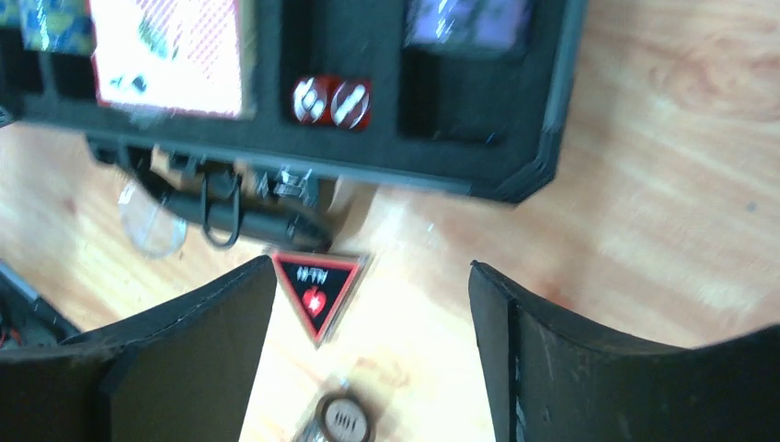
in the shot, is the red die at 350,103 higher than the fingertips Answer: Yes.
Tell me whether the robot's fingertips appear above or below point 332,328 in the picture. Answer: Above.
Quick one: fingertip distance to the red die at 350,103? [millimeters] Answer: 63mm.
